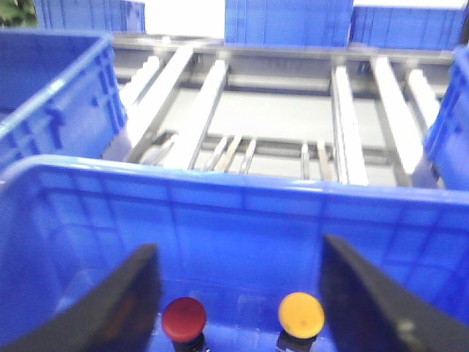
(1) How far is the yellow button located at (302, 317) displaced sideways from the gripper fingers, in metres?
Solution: My estimate is 0.055 metres to the right.
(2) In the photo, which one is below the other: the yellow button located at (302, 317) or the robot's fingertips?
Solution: In the photo, the yellow button located at (302, 317) is below the robot's fingertips.
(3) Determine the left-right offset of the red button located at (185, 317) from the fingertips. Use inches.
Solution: Probably 1.8 inches to the left.
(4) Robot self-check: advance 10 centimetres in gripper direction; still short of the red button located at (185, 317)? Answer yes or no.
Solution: yes
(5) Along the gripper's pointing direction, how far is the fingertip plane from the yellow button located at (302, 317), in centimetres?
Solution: The yellow button located at (302, 317): 14.5 centimetres.
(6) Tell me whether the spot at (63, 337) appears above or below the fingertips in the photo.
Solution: In the photo, the spot at (63, 337) is below the fingertips.
